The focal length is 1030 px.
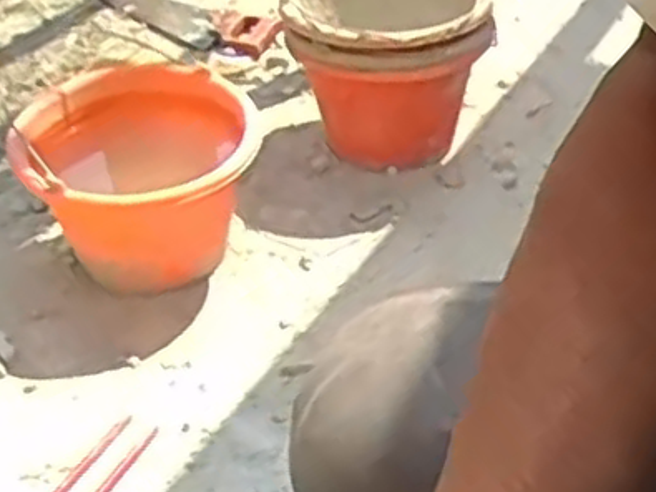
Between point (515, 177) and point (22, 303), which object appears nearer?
point (22, 303)

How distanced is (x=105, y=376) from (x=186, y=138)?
355 mm

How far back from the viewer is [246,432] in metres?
0.931

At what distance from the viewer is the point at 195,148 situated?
1.272 meters

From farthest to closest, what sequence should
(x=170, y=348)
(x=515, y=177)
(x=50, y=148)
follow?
1. (x=515, y=177)
2. (x=50, y=148)
3. (x=170, y=348)

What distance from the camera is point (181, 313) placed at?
3.662ft

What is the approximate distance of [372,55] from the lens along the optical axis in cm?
115.7

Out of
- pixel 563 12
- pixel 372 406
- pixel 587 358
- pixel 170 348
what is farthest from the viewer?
pixel 563 12

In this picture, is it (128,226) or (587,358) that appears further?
(128,226)

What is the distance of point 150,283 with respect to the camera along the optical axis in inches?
44.26

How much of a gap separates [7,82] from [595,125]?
1.291 m

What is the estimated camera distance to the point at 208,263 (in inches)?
45.39

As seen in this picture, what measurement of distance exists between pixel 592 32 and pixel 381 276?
70.7cm

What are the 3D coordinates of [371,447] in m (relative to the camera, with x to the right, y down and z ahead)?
(0.017, 0.078, 0.398)

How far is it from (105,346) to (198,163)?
1.047 feet

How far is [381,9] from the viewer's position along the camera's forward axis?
1354 millimetres

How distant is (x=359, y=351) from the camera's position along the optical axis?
1.385ft

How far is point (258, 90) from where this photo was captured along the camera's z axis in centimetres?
151.0

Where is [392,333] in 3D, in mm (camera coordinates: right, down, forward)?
(27, 36, 422)

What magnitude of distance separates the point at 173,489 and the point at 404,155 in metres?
0.540

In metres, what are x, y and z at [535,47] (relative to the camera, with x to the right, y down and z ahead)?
(0.323, -0.309, 1.579)

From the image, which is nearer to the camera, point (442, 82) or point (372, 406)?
point (372, 406)

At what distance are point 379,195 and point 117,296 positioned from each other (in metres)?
0.332
